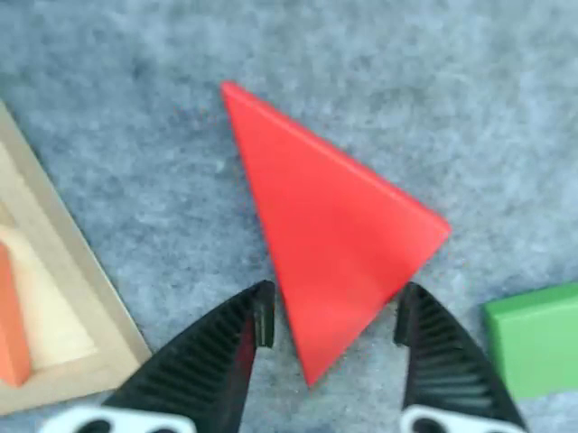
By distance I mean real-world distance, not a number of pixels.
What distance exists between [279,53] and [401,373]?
0.105 m

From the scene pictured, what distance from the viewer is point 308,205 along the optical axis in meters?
0.103

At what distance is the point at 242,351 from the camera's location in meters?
0.098

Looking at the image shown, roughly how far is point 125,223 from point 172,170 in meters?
0.022

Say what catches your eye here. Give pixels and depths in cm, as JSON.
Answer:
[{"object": "red triangle", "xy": [330, 244], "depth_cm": 10.7}, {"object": "green block", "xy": [533, 338], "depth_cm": 11.8}]

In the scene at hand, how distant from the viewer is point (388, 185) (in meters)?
0.102

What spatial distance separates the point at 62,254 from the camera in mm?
111

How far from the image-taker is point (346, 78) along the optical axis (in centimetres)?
9.8

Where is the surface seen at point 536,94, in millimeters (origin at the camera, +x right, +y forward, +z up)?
(57, 99, 30)

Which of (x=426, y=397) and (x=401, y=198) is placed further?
(x=401, y=198)

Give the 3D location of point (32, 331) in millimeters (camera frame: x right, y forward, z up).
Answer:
(-85, 129, -36)

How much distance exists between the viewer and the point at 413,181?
0.356ft

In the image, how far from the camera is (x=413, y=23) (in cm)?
9.3

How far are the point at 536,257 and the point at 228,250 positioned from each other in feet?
0.290

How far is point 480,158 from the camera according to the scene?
0.106 meters

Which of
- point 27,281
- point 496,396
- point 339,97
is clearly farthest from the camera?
point 27,281

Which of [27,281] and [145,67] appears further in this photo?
[27,281]

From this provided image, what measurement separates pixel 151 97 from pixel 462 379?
0.096 meters
